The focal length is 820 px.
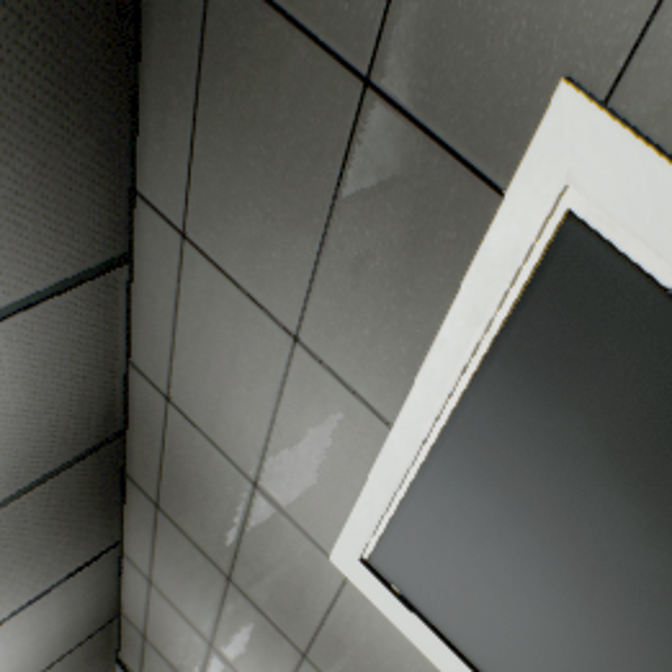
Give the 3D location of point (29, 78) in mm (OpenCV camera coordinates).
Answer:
(-715, -577, 2165)

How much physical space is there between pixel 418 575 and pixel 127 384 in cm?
149

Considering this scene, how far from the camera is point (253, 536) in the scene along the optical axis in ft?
10.7

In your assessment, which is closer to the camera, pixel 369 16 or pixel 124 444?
pixel 369 16

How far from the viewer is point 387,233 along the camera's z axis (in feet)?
6.62

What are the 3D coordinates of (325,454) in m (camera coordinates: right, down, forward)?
(-0.03, 0.39, 2.62)

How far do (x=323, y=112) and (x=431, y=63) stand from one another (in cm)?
34

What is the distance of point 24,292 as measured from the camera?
8.52ft

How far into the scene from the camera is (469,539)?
2.26 m

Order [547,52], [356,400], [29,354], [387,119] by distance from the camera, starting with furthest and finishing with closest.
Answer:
[29,354] > [356,400] > [387,119] > [547,52]

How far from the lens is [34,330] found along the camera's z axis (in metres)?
2.74

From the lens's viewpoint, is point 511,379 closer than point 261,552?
Yes

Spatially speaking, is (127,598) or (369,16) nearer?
(369,16)

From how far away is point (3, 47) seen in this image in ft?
6.78

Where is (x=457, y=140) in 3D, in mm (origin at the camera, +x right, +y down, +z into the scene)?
(254, -377, 1770)

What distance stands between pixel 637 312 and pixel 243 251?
121cm

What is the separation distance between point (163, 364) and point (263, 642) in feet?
4.80

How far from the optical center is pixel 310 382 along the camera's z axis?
98.6 inches

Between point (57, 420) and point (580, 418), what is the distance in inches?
82.1

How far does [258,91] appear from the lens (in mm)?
2130

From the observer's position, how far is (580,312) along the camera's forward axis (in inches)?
66.8

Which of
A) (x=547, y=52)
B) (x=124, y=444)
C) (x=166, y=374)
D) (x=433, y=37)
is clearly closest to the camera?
(x=547, y=52)

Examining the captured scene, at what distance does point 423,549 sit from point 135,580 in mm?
2625
